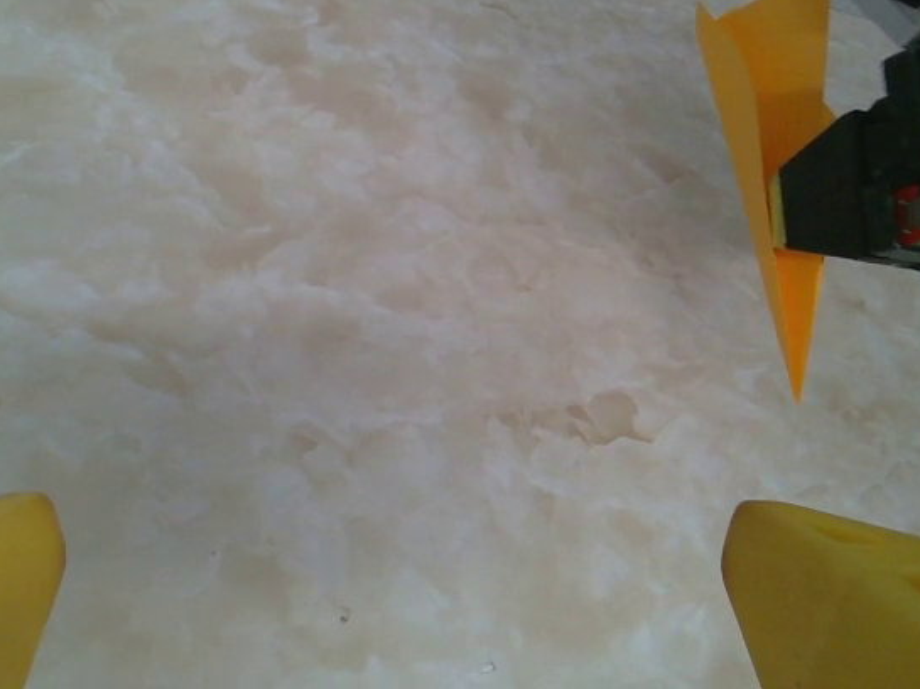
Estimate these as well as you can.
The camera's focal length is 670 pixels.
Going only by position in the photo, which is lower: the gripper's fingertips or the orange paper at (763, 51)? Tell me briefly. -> The gripper's fingertips are lower in the photo.
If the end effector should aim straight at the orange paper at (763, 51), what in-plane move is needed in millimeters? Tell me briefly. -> 173 mm right and 37 mm up, then it's aligned.
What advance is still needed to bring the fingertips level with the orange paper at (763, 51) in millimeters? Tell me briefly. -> Still 257 mm.
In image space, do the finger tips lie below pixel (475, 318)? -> Yes.
